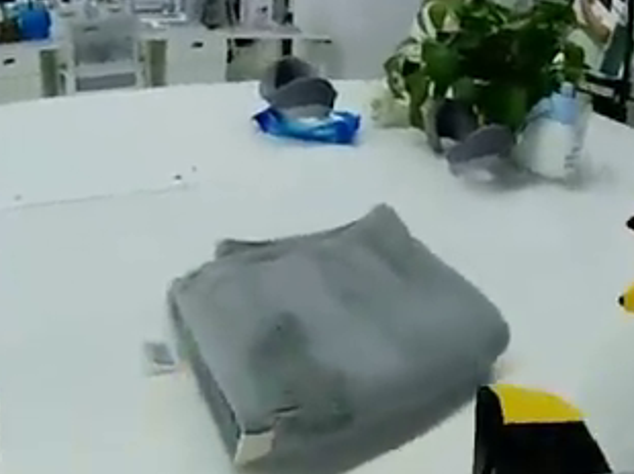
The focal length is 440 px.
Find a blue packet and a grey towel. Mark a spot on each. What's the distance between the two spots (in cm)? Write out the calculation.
Blue packet: pixel (338, 127), depth ~ 68.5 cm
Grey towel: pixel (324, 336), depth ~ 24.0 cm
Offset across the image ~ 21.2 cm
Depth offset = 68.5 - 24.0 = 44.5 cm
Straight-line distance = sqrt(offset across the image**2 + depth offset**2) = sqrt(21.2**2 + 44.5**2) = 49.3 cm
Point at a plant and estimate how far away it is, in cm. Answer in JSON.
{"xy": [479, 54], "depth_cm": 59.1}
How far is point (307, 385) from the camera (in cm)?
20.1
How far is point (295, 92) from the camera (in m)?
0.666
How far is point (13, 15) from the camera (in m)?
2.983
